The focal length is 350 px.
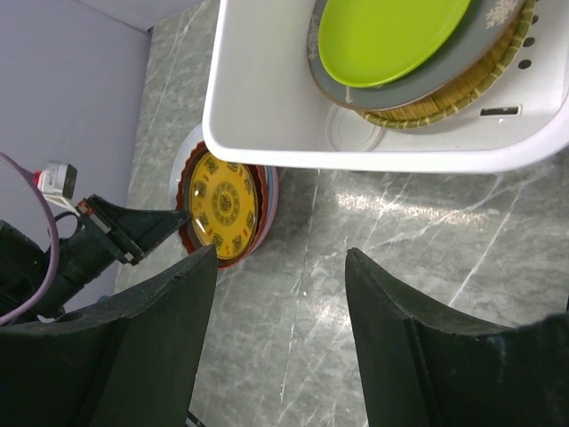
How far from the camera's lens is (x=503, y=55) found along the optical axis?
270 millimetres

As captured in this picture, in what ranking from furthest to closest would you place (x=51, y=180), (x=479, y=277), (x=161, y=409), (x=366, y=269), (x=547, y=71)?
(x=51, y=180) → (x=479, y=277) → (x=547, y=71) → (x=366, y=269) → (x=161, y=409)

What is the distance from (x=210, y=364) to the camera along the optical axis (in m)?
0.543

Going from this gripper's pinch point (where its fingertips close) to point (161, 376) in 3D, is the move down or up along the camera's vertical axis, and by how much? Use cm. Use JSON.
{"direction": "down", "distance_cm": 2.4}

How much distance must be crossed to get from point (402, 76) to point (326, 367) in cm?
32.3

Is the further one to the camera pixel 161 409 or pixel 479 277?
pixel 479 277

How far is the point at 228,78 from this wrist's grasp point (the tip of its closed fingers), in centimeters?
22.8

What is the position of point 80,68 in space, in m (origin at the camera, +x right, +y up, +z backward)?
(-0.428, 0.290, -0.702)

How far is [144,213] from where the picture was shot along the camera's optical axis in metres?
0.457

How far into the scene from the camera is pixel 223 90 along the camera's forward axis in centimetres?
31.9

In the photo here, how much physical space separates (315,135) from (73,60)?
584 mm

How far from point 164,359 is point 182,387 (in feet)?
0.066

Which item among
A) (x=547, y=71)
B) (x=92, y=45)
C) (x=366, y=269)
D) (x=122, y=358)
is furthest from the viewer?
(x=92, y=45)

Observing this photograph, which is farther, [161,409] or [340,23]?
[340,23]

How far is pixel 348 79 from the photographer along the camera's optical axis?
1.063ft

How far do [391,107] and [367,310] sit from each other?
233 mm

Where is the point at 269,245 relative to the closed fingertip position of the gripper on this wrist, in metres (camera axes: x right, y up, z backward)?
(-0.024, -0.027, -0.333)

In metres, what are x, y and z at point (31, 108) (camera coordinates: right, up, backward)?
(-0.488, 0.195, -0.649)

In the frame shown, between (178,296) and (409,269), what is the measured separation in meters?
0.300

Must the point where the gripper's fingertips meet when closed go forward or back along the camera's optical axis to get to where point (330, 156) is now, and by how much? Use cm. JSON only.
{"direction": "forward", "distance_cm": 7.6}

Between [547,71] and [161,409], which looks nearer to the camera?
[161,409]

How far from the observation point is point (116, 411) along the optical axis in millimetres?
71

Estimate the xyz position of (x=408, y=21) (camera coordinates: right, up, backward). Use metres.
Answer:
(0.101, 0.164, -0.299)

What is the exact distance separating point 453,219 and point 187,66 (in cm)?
55.3

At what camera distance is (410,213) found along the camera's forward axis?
1.182ft

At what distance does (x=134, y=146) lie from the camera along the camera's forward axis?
0.763 m

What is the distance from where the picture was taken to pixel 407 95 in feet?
0.939
